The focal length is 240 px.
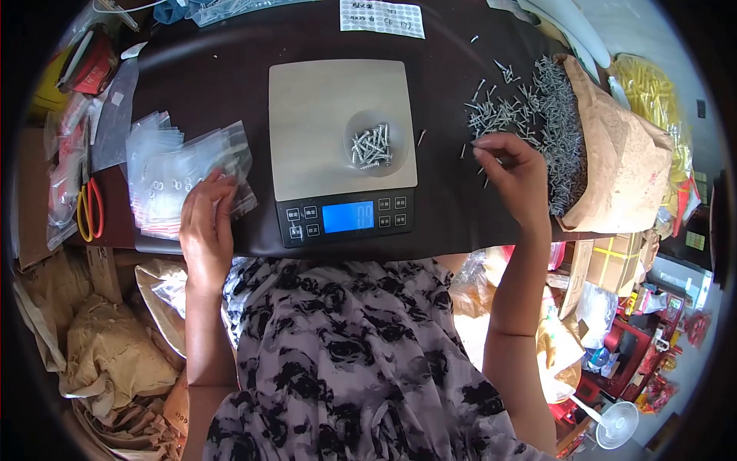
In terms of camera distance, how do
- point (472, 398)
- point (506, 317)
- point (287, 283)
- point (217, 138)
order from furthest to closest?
point (287, 283) > point (506, 317) > point (217, 138) > point (472, 398)

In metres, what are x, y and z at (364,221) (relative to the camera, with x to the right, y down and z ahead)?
(-0.005, -0.009, 0.282)

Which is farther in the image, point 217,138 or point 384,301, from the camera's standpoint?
point 384,301

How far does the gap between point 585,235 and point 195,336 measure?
31.95 inches

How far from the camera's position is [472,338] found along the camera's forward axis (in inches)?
18.20

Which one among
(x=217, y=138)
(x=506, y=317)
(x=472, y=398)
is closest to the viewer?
(x=472, y=398)

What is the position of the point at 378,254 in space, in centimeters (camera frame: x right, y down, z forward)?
(1.3, 3.3, 30.9)

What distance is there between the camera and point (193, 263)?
0.193 meters

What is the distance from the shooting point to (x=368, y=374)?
0.215 m

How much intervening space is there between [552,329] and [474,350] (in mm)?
399

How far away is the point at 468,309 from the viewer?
21.49 inches

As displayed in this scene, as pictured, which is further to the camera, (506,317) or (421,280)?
(421,280)

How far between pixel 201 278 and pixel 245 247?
7.9 centimetres

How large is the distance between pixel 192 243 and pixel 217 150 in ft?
0.408

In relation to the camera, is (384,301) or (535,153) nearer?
(535,153)

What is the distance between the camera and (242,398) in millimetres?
175

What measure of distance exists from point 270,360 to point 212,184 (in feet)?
0.685

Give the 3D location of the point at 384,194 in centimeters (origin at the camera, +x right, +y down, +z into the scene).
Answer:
(1.8, -4.0, 27.2)

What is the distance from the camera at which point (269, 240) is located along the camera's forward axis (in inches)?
10.80

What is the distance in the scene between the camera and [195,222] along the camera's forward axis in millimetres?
180

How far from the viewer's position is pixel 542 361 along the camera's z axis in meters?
0.498

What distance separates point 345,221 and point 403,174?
0.281 ft

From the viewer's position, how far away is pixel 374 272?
0.387 m
